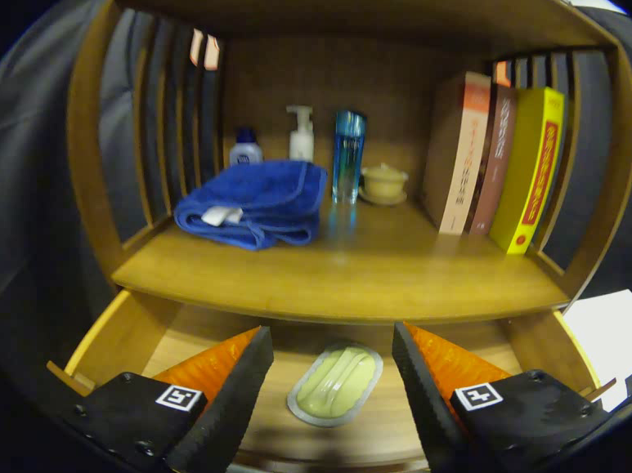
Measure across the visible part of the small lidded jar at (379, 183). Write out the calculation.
Actual span ≈ 8.0 cm
Edges: (360, 182), (404, 186)
Span in pixels = √((404 - 360)² + (186 - 182)²) = 44 px
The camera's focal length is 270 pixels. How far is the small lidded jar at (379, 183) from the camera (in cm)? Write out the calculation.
Distance = focal length × actual span / span in pixels = 270 × 8.0 / 44 = 49.1 cm
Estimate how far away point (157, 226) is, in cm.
32.0
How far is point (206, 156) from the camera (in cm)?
45.6
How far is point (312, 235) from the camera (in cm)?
33.6
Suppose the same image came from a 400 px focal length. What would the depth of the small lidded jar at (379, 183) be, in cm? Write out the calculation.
Distance = focal length × actual span / span in pixels = 400 × 8.0 / 44 = 72.7 cm
